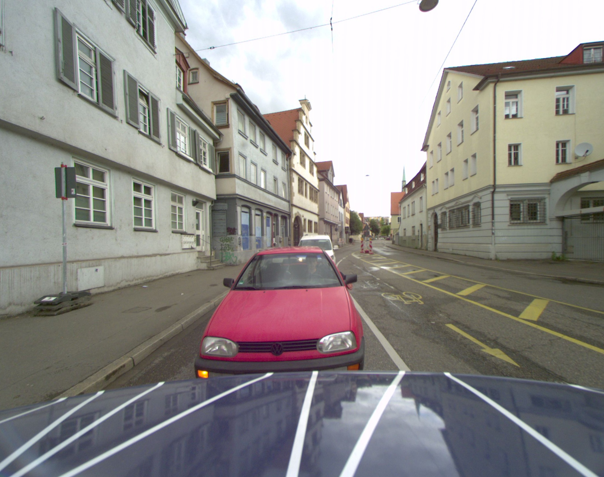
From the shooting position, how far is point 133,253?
8.36 meters

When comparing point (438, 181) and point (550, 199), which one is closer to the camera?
point (550, 199)

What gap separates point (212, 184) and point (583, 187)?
19.3 meters

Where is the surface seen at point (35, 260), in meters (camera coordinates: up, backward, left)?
(-0.46, -5.60, 5.47)

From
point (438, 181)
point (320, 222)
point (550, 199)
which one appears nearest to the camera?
point (550, 199)

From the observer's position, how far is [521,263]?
13787 mm

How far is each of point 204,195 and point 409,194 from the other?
1175 inches

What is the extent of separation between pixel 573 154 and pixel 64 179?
22.3 meters

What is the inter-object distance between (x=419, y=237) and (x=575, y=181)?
57.5 feet

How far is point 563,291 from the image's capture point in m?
7.24

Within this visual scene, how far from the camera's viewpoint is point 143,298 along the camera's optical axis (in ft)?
23.4

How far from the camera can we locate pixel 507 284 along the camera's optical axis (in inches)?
337

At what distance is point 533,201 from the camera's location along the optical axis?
48.0ft

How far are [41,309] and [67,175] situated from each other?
2.64 metres

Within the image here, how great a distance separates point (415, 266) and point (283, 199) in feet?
41.1

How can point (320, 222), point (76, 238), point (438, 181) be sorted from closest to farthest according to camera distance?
point (76, 238), point (438, 181), point (320, 222)

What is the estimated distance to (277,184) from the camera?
2137 centimetres

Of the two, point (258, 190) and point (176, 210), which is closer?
point (176, 210)

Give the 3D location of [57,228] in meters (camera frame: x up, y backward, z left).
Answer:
(0.20, -5.42, 4.87)

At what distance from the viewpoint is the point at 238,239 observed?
1466 cm

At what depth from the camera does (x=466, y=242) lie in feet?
59.8

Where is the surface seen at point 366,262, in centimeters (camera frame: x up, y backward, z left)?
(-159, -1699, -437)

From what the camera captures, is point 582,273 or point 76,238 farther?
point 582,273
